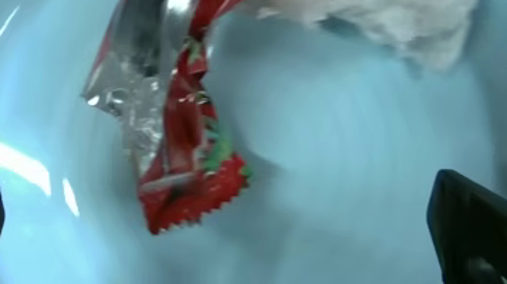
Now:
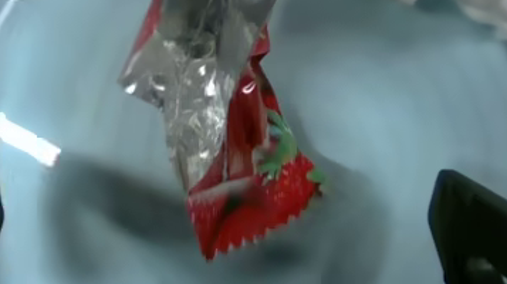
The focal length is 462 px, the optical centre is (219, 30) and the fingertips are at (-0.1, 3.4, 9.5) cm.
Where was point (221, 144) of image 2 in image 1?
[161, 143]
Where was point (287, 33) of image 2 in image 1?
[228, 56]
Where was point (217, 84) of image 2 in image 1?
[159, 98]
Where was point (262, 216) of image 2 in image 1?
[199, 202]
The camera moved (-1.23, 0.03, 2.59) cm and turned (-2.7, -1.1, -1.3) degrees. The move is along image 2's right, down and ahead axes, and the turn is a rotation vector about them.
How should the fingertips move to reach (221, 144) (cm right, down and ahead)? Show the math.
Same point in image 1: (161, 143)
Lens distortion: small
Without the rotation = (161, 143) rotated by (2.7, 1.1, 1.3) degrees = (168, 119)
Disparity in x = 168 - 221 = -53 px
Pixels from centre = 168 - 219 = -51 px
Depth = (focal length · move right - pixels from centre · move ahead) / disparity = (462 · (-1.23) - (-51) · 2.59) / (-53) = (-568.26 - (-132.09)) / (-53) = -436.17 / (-53) = 8.2 cm
Right of the camera = (x - centre x) · depth / focal length = (221 - 219) · 8.2 / 462 = 0.0 cm
Down from the camera = (y - centre y) · depth / focal length = (144 - 30) · 8.2 / 462 = 2.0 cm
From the fingertips = (right, down, depth) - fingertips = (0.0, 2.0, 8.2) - (-0.1, 3.4, 9.5) = (0.1, -1.4, -1.3) cm
Between the fingers? maybe
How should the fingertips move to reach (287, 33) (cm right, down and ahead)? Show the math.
Same point in image 1: (228, 56)
Lens distortion: small
Without the rotation = (228, 56) rotated by (2.7, 1.1, 1.3) degrees = (237, 35)
Disparity in x = 237 - 287 = -50 px
Pixels from centre = 237 - 219 = 18 px
Depth = (focal length · move right - pixels from centre · move ahead) / disparity = (462 · (-1.23) - 18 · 2.59) / (-50) = (-568.26 - 46.62) / (-50) = -614.88 / (-50) = 12.3 cm
Right of the camera = (x - centre x) · depth / focal length = (287 - 219) · 12.3 / 462 = 1.8 cm
Down from the camera = (y - centre y) · depth / focal length = (33 - 30) · 12.3 / 462 = 0.1 cm
From the fingertips = (right, down, depth) - fingertips = (1.8, 0.1, 12.3) - (-0.1, 3.4, 9.5) = (1.9, -3.3, 2.8) cm
Between the fingers? no
